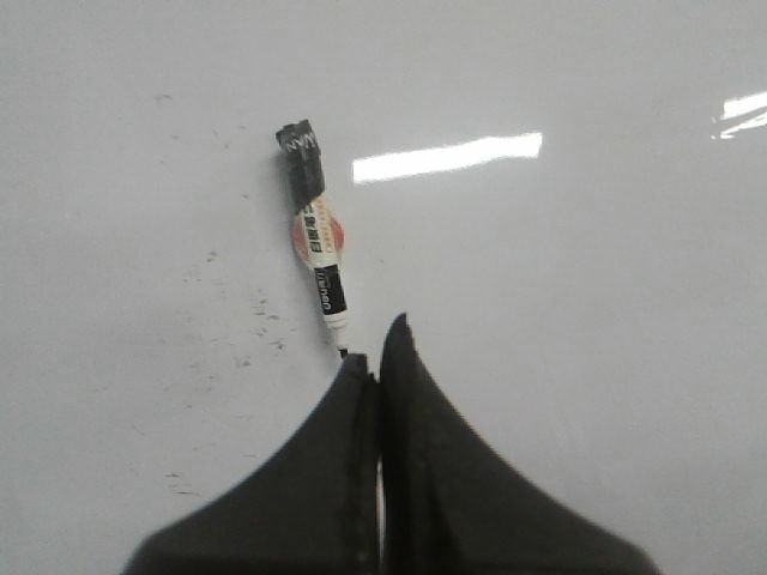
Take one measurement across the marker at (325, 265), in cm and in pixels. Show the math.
True span ≈ 12.9 cm
Edge pixels: (286, 126), (348, 345)
Span in pixels = √((348 - 286)² + (345 - 126)²) = 228 px
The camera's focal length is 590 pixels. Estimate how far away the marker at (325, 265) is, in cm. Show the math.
Distance from the camera = focal length × true span / span in pixels = 590 × 12.9 / 228 = 33.4 cm
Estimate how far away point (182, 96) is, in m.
0.336
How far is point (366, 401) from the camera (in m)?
0.106
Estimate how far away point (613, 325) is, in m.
0.378
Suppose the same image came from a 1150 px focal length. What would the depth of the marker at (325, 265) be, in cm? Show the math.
Distance from the camera = focal length × true span / span in pixels = 1150 × 12.9 / 228 = 65.1 cm
